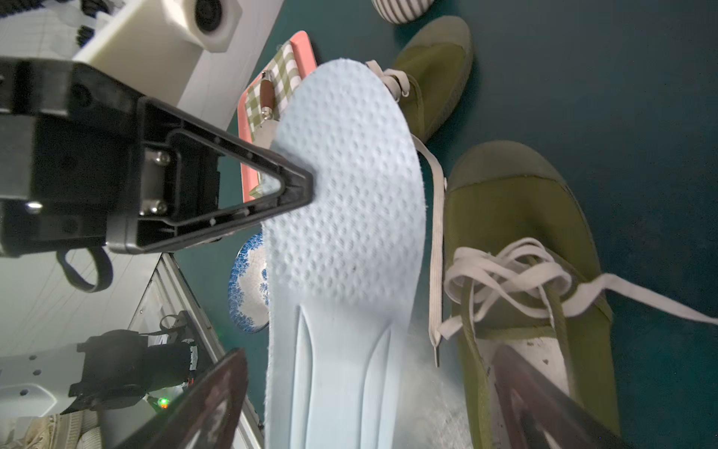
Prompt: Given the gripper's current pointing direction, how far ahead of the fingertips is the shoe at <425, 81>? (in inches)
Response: 9.1

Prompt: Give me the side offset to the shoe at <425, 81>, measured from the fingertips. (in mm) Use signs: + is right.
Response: +58

